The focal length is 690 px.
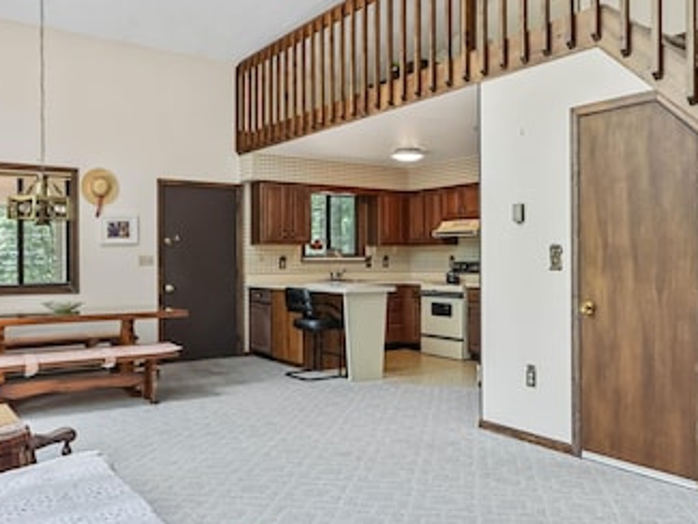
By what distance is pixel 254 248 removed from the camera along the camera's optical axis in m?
8.42

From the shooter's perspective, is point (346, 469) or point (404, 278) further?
point (404, 278)

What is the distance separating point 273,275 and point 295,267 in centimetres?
33

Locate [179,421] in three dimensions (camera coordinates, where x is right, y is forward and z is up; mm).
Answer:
(-1248, 5171, -1183)

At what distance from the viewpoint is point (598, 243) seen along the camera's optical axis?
4043 mm

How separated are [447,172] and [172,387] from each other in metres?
4.41

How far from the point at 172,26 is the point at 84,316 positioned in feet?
11.3

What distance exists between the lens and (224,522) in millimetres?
3196

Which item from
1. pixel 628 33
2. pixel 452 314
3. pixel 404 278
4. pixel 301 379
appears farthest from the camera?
pixel 404 278

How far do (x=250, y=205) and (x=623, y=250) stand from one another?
5212 mm

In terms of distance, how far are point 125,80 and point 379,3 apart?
3.20 metres

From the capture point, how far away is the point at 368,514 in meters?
3.28

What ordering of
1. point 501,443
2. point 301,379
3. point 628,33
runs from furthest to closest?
point 301,379 → point 501,443 → point 628,33

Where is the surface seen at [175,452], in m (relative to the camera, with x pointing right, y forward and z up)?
(-1.08, 4.37, -1.19)

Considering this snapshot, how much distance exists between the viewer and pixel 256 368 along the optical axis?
7.54 meters

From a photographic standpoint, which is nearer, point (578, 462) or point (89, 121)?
point (578, 462)

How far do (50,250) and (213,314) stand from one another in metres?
1.92

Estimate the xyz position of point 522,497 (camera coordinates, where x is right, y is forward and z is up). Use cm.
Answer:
(89, 348, -120)

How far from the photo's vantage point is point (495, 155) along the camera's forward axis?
481cm

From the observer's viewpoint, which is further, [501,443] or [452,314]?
[452,314]

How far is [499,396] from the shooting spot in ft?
15.7

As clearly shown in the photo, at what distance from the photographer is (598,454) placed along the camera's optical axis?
13.3ft

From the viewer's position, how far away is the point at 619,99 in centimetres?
391
